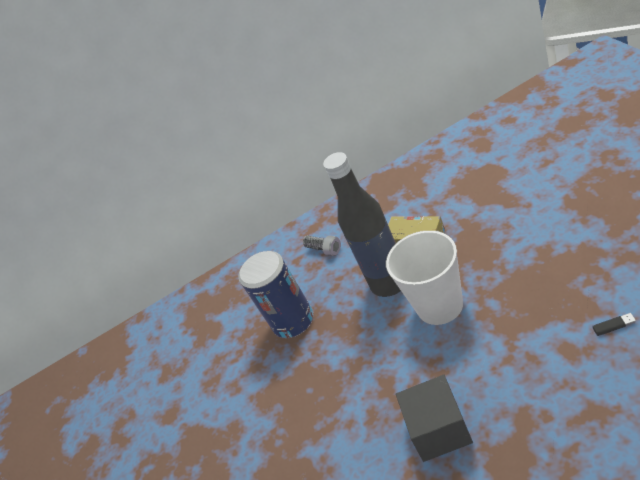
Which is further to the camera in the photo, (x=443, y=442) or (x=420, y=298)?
(x=420, y=298)

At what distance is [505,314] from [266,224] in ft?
2.112

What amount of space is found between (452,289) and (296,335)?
0.243 meters

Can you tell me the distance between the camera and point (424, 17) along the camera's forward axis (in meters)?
1.273

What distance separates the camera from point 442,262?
89.2 cm

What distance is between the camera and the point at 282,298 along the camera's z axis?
35.84 inches

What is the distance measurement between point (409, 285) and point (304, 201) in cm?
60.4

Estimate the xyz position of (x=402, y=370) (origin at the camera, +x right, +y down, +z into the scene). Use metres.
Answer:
(0.105, 0.167, 0.857)

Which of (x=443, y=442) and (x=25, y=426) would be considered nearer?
(x=443, y=442)

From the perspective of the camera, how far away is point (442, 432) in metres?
0.729

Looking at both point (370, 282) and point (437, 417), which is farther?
point (370, 282)

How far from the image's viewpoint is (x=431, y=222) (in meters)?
0.983

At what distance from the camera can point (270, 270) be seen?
35.26 inches

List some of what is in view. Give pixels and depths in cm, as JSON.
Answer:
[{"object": "cup", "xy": [424, 265], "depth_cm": 90.3}, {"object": "bolt", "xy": [323, 244], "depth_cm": 103.9}]

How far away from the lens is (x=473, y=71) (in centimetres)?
138.3

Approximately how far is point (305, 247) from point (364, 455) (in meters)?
0.380

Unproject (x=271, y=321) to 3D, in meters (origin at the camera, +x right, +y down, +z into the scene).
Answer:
(-0.068, 0.114, 0.941)

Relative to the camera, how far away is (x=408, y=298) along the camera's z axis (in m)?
0.861
